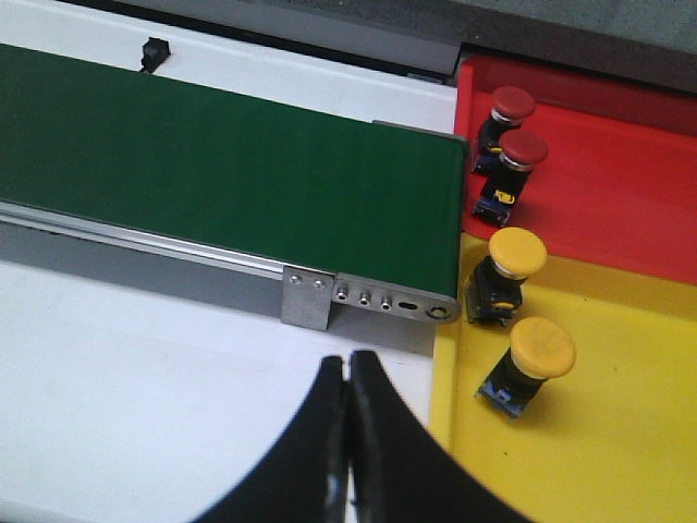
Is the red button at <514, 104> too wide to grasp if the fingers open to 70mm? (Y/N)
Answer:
N
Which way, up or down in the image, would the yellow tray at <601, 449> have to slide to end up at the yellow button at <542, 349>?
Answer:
up
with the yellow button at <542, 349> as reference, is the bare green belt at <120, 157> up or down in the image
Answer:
up
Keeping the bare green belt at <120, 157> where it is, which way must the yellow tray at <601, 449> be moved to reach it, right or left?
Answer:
left
